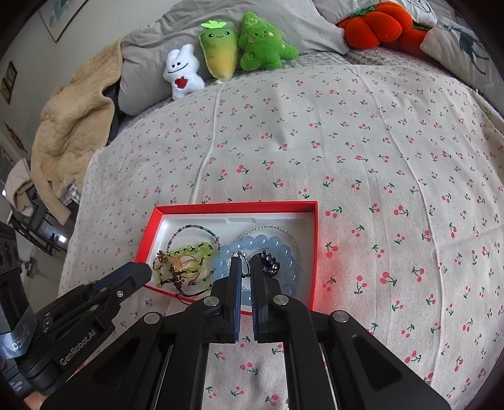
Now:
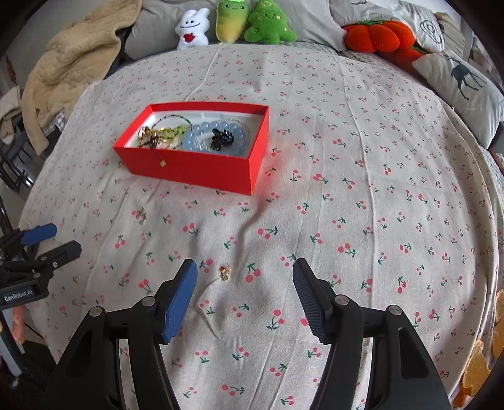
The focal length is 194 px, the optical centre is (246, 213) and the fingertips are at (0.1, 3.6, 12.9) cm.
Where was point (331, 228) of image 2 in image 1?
[399, 341]
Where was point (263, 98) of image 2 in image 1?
[295, 162]
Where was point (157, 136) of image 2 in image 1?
[179, 271]
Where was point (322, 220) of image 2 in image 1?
[391, 335]
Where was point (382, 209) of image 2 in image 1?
[450, 293]
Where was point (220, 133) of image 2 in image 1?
[260, 264]
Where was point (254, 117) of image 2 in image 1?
[299, 218]
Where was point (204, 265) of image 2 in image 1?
[270, 400]
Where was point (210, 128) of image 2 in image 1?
[243, 249]
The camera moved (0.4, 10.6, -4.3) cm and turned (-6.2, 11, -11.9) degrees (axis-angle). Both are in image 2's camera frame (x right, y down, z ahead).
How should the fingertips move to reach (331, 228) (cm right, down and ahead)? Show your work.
Match in image 1: (399, 341)
Lens distortion: too large to triangulate
Depth ≈ 17.6 cm
Right of the camera ≈ 8.2 cm
Down from the camera ≈ 1.5 cm
Offset = (right, down, depth) - fingertips = (8.2, 1.5, 17.6) - (0.1, 3.6, 12.9) = (8.1, -2.1, 4.7) cm
Between the fingers? no
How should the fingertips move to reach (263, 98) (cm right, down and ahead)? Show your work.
Match in image 1: (295, 162)
Lens distortion: too large to triangulate
Depth ≈ 27.5 cm
Right of the camera ≈ 2.7 cm
Down from the camera ≈ -18.6 cm
Offset = (right, down, depth) - fingertips = (2.7, -18.6, 27.5) - (0.1, 3.6, 12.9) = (2.6, -22.2, 14.6) cm
Between the fingers? no
